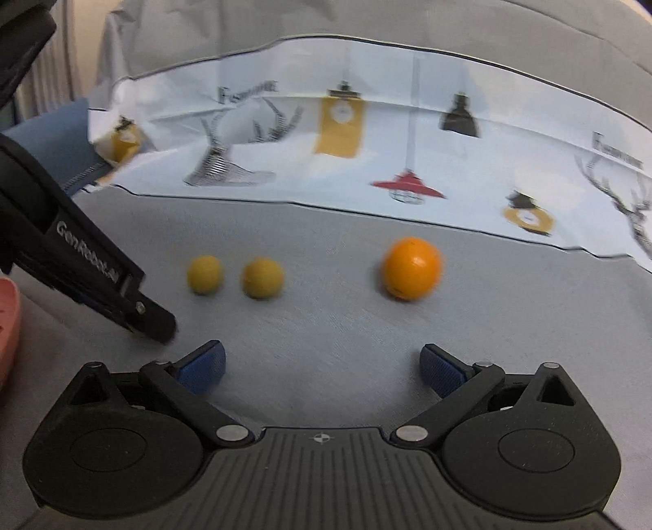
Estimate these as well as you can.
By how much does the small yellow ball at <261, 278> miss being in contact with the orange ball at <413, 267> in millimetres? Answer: 63
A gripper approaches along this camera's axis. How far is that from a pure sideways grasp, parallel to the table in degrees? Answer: 39
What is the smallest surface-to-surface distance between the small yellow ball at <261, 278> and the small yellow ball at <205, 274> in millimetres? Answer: 20
